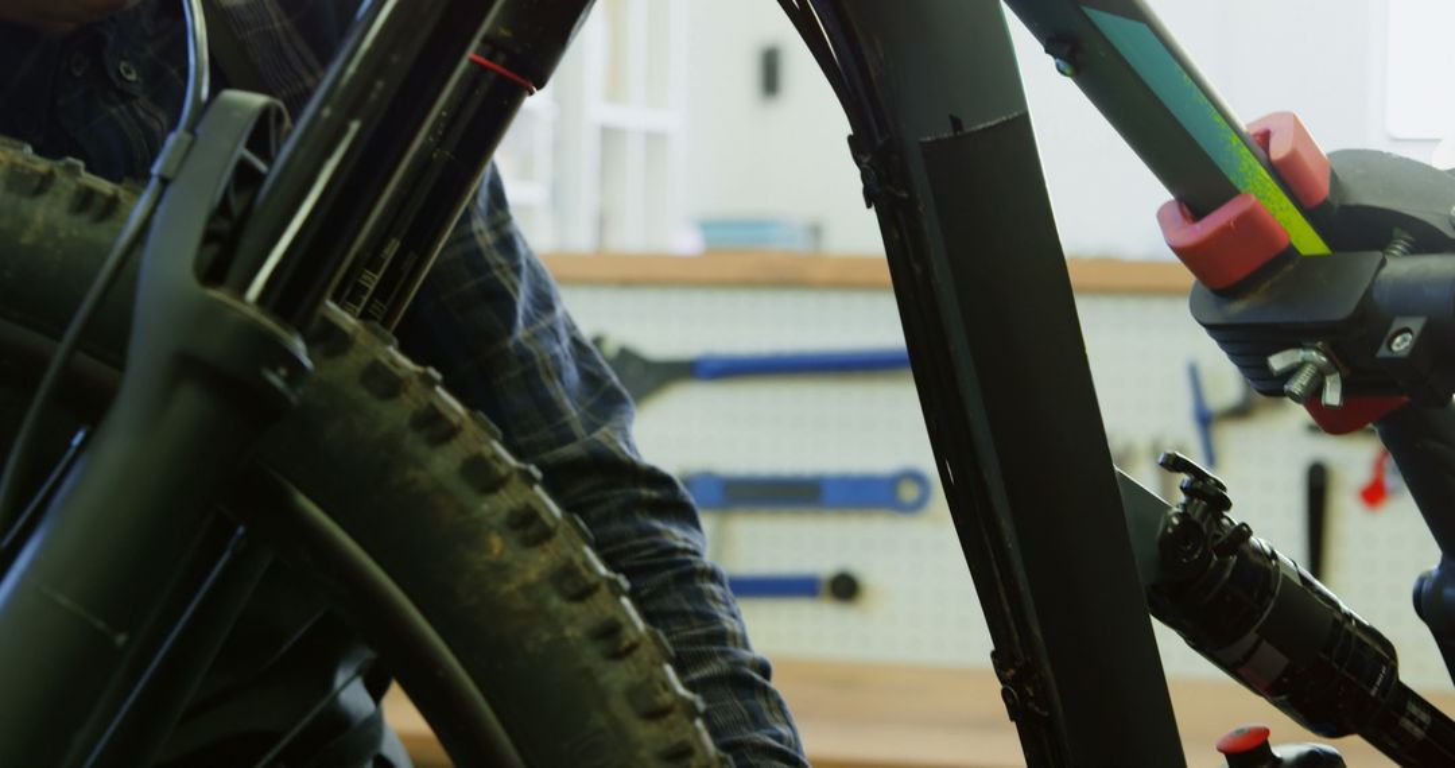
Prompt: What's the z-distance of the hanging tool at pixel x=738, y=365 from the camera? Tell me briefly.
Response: 1.96 m.

